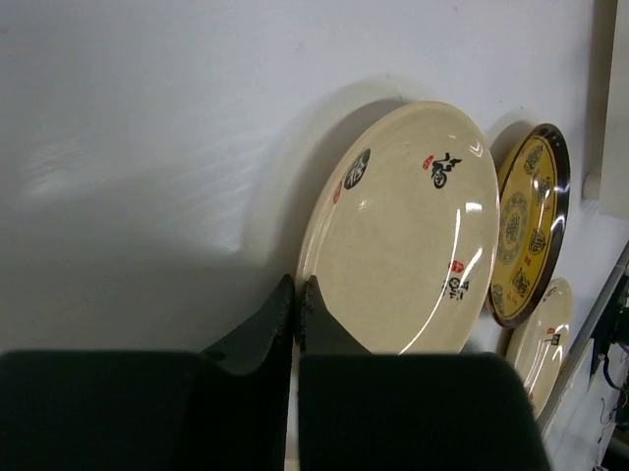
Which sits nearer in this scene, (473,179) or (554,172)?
(473,179)

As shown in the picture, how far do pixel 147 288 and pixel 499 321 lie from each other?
25.1 cm

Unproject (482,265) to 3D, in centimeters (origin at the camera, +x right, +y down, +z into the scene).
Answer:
(10.2, 1.6, 23.4)

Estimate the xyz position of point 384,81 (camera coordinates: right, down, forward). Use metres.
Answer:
(0.031, -0.069, 0.170)

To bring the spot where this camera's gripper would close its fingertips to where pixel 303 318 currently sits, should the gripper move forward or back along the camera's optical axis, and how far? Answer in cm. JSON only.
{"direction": "back", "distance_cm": 4.9}

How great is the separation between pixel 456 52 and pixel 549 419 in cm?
48.1

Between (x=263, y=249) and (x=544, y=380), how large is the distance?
0.412 m

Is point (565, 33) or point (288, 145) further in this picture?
point (565, 33)

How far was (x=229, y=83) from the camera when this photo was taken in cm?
12.1

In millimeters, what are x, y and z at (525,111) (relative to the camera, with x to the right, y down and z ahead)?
(152, -92, 276)

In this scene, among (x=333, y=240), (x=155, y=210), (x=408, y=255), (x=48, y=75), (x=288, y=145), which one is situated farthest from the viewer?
(x=408, y=255)

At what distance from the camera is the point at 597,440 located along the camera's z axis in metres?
0.806

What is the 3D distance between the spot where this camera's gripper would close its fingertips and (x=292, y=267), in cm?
0.7

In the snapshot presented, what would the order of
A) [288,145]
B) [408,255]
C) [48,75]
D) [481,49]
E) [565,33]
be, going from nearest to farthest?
1. [48,75]
2. [288,145]
3. [408,255]
4. [481,49]
5. [565,33]

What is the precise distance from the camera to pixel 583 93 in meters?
0.356

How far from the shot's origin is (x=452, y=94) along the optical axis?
20.8 cm

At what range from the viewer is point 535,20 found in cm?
26.0

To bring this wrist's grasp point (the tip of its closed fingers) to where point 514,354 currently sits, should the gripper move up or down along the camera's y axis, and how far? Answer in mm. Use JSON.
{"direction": "down", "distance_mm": 84}

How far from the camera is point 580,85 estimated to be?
348 mm

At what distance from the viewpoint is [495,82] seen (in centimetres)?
23.9

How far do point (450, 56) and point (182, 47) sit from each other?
14.7 centimetres

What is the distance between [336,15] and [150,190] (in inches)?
3.79

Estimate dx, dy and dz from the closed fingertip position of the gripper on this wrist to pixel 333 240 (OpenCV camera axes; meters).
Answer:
(0.014, -0.016, 0.012)

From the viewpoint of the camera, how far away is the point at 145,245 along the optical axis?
112 millimetres

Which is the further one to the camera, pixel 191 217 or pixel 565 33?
pixel 565 33

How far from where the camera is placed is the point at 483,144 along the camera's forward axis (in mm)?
203
